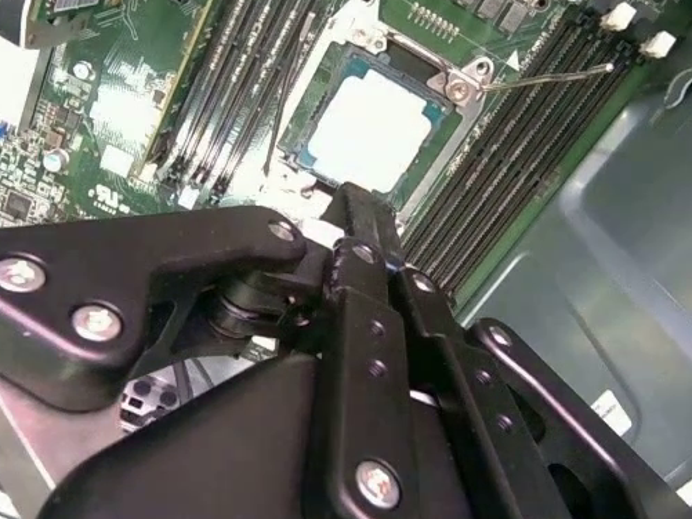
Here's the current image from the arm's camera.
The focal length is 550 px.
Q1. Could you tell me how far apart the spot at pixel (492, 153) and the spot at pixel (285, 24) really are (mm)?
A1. That's roughly 109 millimeters.

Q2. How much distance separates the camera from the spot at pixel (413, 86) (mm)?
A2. About 234 millimeters.

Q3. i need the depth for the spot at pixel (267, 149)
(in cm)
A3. Maybe 24.9 centimeters.

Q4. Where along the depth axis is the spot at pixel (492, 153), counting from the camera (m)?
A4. Approximately 0.253 meters.

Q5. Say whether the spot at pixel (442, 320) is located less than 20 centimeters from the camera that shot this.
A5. Yep

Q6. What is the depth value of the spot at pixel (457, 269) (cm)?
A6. The depth is 28.0 centimeters.

